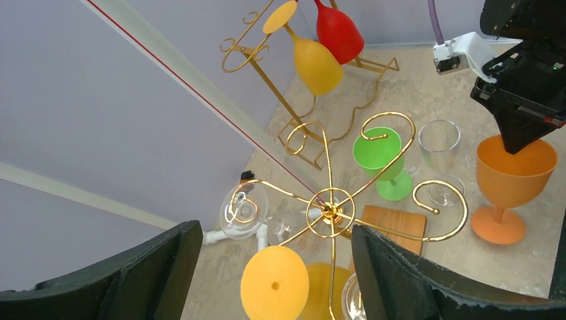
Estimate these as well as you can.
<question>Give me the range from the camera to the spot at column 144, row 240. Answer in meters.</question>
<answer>The spot at column 144, row 240 sits about 0.66 meters away.</answer>
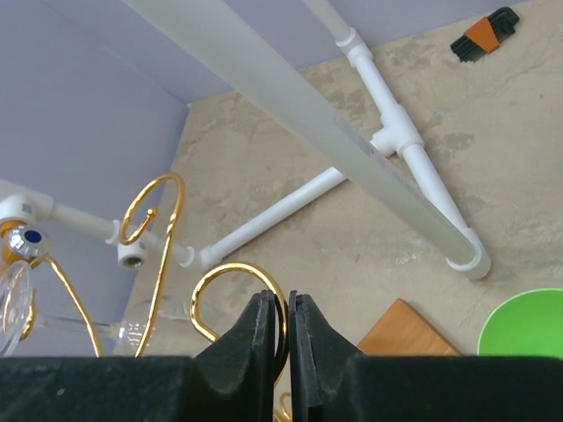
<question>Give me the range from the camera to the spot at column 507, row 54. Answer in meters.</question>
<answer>The spot at column 507, row 54 sits about 0.50 meters away.</answer>
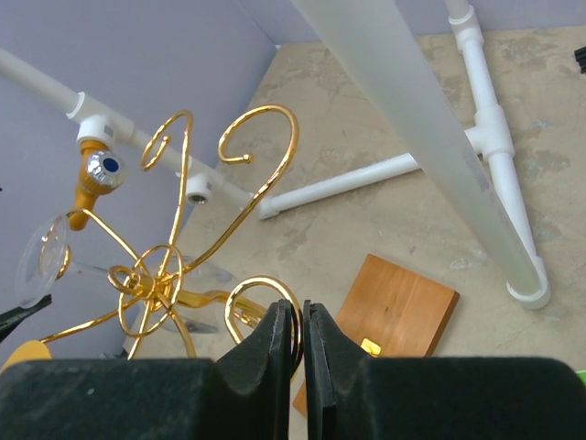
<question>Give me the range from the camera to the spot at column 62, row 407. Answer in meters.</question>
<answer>The spot at column 62, row 407 sits about 0.03 meters away.</answer>
